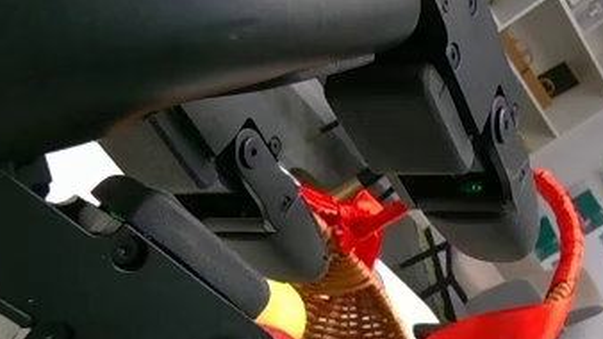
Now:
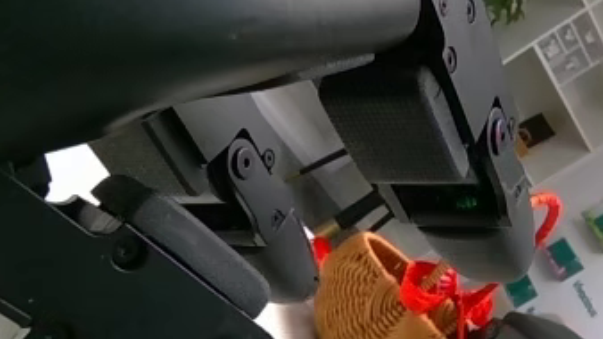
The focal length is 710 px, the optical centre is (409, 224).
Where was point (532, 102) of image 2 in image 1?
[555, 52]
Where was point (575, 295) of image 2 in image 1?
[601, 247]
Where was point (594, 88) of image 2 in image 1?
out of view
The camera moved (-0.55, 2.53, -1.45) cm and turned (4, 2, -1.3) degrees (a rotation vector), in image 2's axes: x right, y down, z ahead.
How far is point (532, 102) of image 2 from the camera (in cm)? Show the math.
Same point in image 1: (555, 52)
Lens distortion: small
With the camera's turn undone = (555, 52) rotated by (-4, -2, 1.3) degrees = (531, 108)
Parallax in y = 108 - 102 = 6 px, too small to triangulate
Estimated depth: about 425.6 cm
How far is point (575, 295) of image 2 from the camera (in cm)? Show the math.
Same point in image 1: (601, 247)
Lens distortion: small
With the camera's turn undone = (601, 247) rotated by (-4, -2, 1.3) degrees = (574, 300)
Parallax in y = 300 - 295 = 5 px, too small to triangulate
Estimated depth: about 350.5 cm
